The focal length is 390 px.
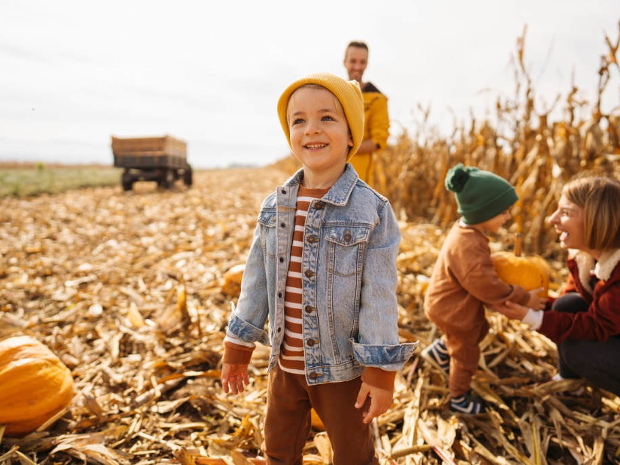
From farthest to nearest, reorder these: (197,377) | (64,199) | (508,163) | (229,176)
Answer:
(229,176) > (64,199) > (508,163) > (197,377)

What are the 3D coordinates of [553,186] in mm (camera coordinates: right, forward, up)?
(2289, 3629, 435)

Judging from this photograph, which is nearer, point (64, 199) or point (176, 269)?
point (176, 269)

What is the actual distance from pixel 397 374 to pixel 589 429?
1.04 metres

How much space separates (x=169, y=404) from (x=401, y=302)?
2.09 m

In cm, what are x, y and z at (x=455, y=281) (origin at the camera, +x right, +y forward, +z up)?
(83, 221, -28)

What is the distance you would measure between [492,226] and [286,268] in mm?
1399

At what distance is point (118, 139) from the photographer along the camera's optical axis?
12044mm

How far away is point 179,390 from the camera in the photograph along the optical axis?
8.06 feet

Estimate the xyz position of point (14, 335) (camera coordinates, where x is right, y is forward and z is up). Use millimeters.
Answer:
(-2229, 3028, -781)

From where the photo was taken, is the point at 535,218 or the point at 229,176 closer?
the point at 535,218

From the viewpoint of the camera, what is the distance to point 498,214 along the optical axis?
2192 millimetres

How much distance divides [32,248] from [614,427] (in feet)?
20.1

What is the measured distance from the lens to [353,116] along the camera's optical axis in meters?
1.33

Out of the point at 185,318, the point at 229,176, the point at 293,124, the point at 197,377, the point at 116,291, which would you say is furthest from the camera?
the point at 229,176

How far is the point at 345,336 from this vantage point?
4.42 feet

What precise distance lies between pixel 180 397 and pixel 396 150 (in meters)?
6.05

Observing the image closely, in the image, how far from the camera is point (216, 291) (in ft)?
12.4

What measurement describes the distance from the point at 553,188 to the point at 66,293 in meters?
4.74

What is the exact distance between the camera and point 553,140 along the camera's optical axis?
4.27 m

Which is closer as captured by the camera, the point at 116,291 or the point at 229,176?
the point at 116,291

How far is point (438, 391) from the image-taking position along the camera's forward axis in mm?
2404

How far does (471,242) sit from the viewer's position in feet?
6.93
